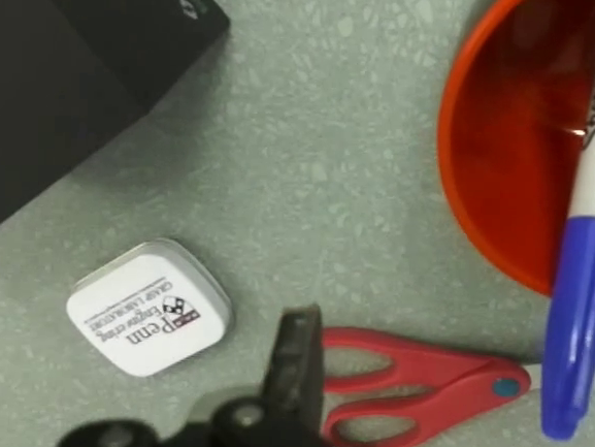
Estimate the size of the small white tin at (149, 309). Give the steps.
Real span ≈ 5.2 cm
Endpoints: (118, 256), (180, 362)
Span in pixels = √((180 − 118)² + (362 − 256)²) = 123 px
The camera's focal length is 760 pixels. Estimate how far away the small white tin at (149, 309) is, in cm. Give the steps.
Depth = focal length × real span ÷ span in pixels = 760 × 5.2 ÷ 123 = 32.1 cm
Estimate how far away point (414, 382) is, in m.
0.316
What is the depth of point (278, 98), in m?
0.263
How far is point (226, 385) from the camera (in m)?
0.342
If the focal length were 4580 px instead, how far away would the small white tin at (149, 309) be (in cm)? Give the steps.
Depth = focal length × real span ÷ span in pixels = 4580 × 5.2 ÷ 123 = 193.6 cm
